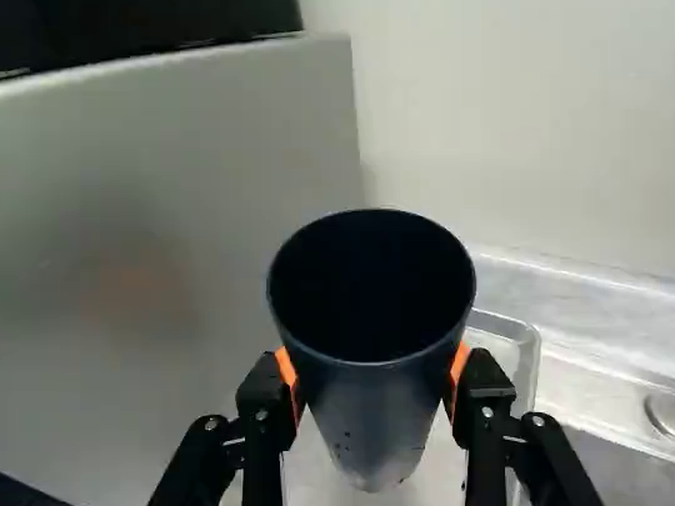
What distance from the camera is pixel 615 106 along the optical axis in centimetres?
25.2

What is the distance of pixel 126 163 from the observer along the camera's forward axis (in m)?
0.162

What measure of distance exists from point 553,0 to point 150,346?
0.398 metres

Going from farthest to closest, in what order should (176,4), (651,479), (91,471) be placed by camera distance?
(651,479) > (176,4) > (91,471)

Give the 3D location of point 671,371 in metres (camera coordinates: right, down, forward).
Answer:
(0.388, 0.136, 0.288)

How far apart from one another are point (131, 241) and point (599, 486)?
0.425 metres

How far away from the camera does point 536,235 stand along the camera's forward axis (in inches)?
13.54

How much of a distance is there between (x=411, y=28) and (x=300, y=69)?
0.151 metres

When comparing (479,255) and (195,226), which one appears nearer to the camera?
(195,226)

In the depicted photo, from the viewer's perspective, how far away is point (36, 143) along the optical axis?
13.4cm

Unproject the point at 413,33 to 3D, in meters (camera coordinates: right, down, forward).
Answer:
(0.078, -0.221, 0.317)

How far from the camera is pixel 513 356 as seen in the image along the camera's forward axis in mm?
333

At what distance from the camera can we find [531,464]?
0.096 m

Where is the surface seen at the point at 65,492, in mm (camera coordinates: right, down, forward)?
(-143, 126, 156)

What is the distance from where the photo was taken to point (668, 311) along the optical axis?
0.914 ft

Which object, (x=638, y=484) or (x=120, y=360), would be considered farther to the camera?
(x=638, y=484)

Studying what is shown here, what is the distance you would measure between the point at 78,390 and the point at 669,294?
0.501 meters

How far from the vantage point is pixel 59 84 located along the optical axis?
138 mm

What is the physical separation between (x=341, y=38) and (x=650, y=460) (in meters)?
0.488

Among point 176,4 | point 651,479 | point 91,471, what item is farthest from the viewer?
point 651,479

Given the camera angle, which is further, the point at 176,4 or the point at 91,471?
the point at 176,4

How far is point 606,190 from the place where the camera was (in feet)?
0.932

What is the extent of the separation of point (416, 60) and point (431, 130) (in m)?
0.070
